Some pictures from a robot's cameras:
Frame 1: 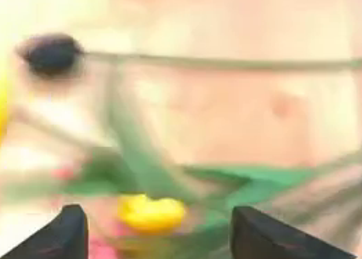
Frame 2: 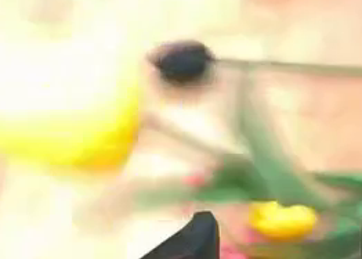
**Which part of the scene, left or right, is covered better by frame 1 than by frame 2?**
right

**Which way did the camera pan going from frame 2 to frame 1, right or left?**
right

